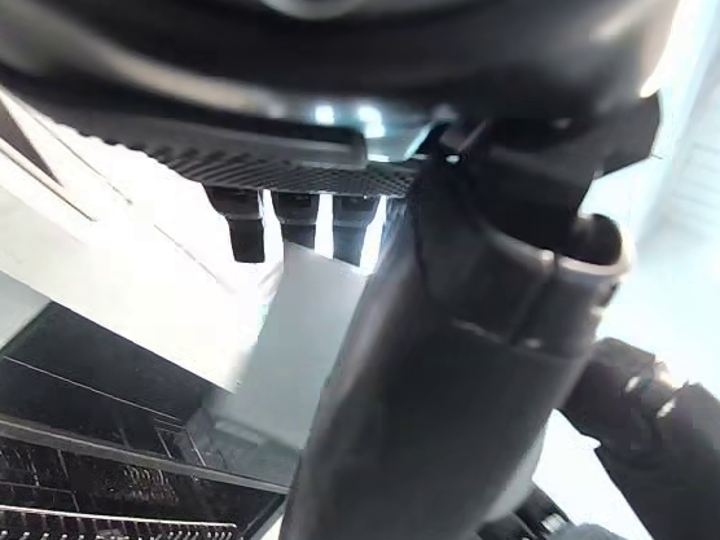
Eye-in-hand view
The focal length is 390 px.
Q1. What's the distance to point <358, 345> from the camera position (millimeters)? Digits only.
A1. 65

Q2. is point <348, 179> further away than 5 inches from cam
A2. No

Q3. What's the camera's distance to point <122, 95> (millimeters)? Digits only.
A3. 50

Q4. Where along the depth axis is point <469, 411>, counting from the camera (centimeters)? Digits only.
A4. 5.8

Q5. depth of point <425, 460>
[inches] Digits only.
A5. 2.5

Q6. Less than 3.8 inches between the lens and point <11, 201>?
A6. No

